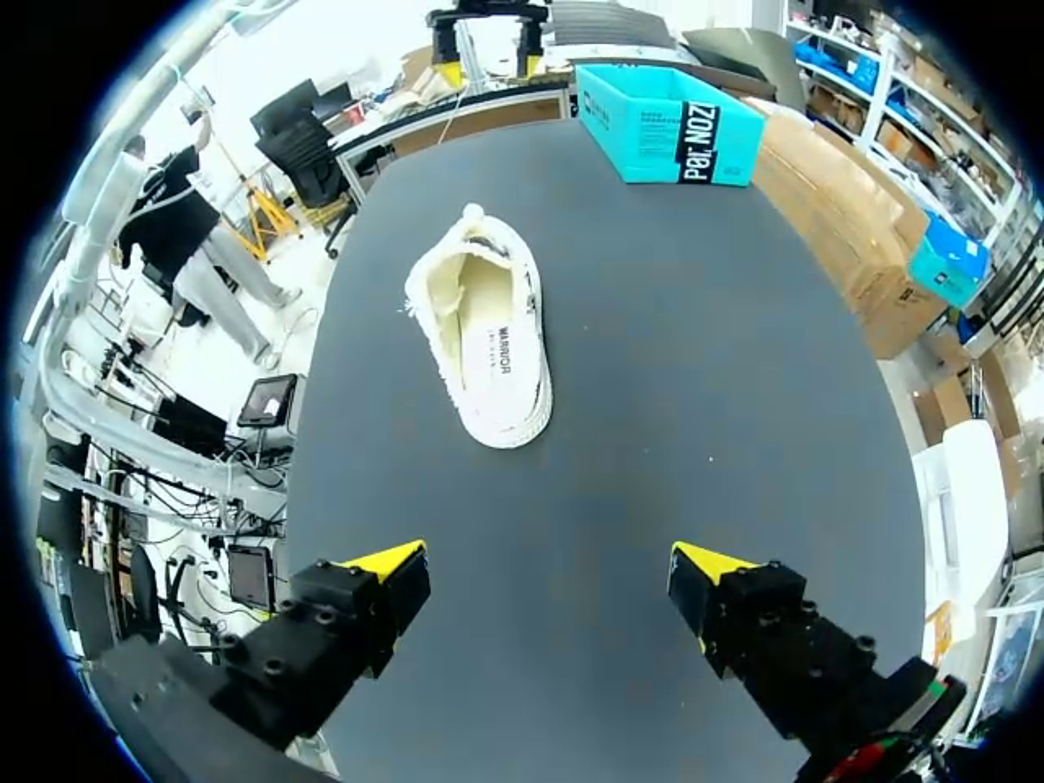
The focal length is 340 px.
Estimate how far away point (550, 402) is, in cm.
28.7
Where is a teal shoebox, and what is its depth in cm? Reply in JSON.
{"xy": [658, 134], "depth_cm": 32.9}
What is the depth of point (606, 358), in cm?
30.5
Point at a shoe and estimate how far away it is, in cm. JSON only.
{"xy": [473, 289], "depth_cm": 29.0}
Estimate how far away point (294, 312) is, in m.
1.588
